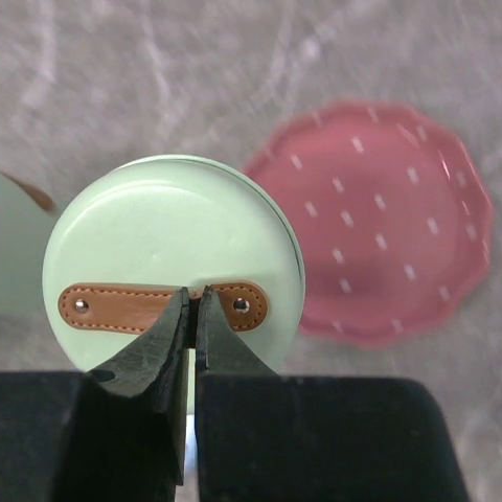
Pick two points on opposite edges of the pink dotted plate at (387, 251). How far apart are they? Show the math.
True size ≈ 19.1 cm
Edges: (337, 102), (419, 332)
Size in the image = sqrt((419 - 337)^2 + (332 - 102)^2) = 244 px
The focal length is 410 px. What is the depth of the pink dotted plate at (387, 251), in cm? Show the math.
Depth = focal length * true size / size in the image = 410 * 19.1 / 244 = 32.1 cm
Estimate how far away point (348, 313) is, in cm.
32.5
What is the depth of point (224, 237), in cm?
14.9
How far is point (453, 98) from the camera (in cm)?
33.9
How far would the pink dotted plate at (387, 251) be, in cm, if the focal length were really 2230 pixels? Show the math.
Depth = focal length * true size / size in the image = 2230 * 19.1 / 244 = 174.6 cm
